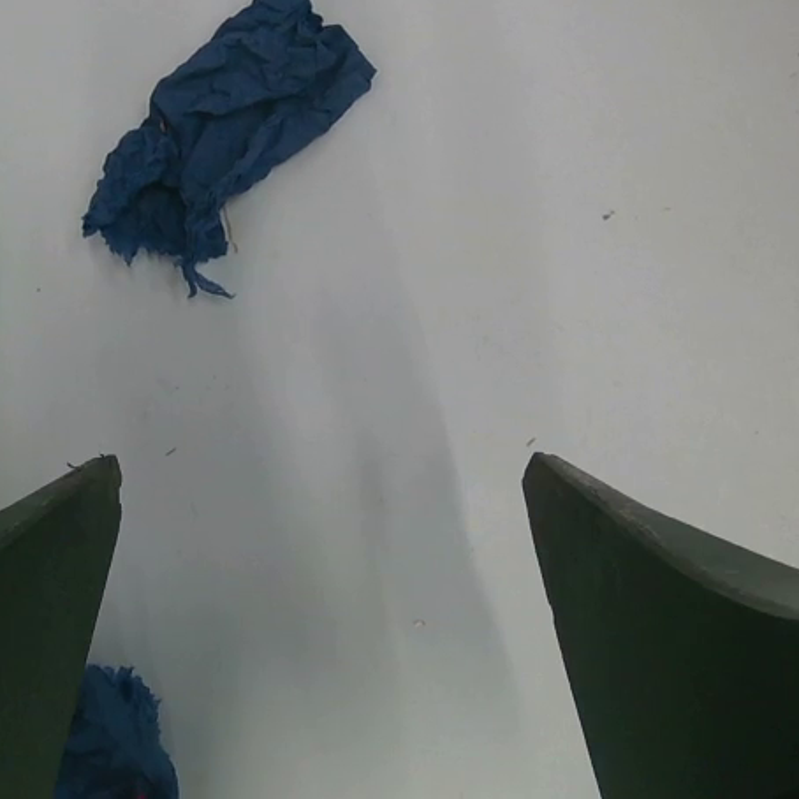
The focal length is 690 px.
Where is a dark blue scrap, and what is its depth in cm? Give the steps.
Location: (278, 76)
Edges: (149, 253), (312, 12)
Size in the image = √((312 - 149)² + (253 - 12)²) = 291 px
Actual size ≈ 9.9 cm
Distance from the camera = focal length × actual size / size in the image = 690 × 9.9 / 291 = 23.5 cm
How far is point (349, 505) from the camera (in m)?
0.207
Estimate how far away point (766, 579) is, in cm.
8.0
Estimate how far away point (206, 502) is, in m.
0.219
